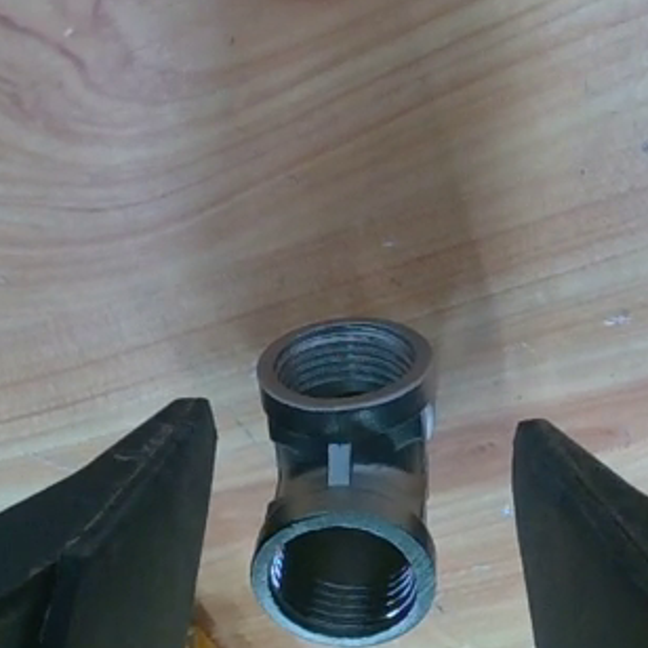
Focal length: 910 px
Planning a pinch grasp on the dark grey metal fitting at x=346, y=371: how wide is it?
[1] 21 millimeters
[2] 39 millimeters
Answer: 1
How long is the dark grey metal fitting at x=346, y=371, as best you can tell?
[1] 34 millimeters
[2] 49 millimeters
Answer: 2
How far away from the viewer does the dark grey metal fitting at x=346, y=371 sit?
[1] 272 millimeters
[2] 141 millimeters
Answer: 2
